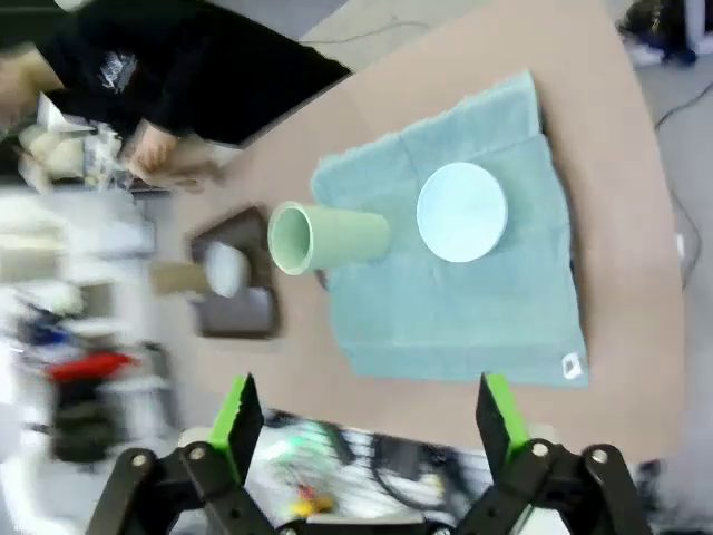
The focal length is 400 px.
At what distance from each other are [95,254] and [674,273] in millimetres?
5202

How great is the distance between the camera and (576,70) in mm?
373

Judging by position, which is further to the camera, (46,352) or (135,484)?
(46,352)

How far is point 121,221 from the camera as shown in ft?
14.528

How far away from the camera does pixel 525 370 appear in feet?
1.528

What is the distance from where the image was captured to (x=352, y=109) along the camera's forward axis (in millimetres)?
615

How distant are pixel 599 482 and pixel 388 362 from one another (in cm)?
54.0

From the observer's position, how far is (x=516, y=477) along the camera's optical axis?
8.5 centimetres

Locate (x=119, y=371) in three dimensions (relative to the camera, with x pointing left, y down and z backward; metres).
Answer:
(2.841, 1.124, -4.081)

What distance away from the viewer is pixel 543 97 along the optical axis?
16.07 inches

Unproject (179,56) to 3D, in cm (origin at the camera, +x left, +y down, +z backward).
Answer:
(37.5, -45.2, -69.1)

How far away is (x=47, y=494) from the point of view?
304.5cm

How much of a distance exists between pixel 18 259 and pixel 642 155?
5.187m

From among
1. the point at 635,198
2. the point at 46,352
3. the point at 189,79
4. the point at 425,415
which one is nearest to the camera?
the point at 635,198

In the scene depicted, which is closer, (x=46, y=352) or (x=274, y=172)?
(x=274, y=172)

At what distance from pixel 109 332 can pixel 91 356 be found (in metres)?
0.368

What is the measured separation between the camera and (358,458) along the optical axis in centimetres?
89.4

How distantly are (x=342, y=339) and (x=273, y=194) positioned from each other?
1.082 feet

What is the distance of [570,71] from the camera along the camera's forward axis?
0.378 m

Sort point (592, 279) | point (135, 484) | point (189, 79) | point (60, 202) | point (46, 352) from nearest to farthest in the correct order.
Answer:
point (135, 484)
point (592, 279)
point (189, 79)
point (46, 352)
point (60, 202)

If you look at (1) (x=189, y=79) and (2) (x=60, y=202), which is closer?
(1) (x=189, y=79)

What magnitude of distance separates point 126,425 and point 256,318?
437.3 centimetres

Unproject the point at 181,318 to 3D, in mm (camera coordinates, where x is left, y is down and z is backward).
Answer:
(1823, 427, -3797)
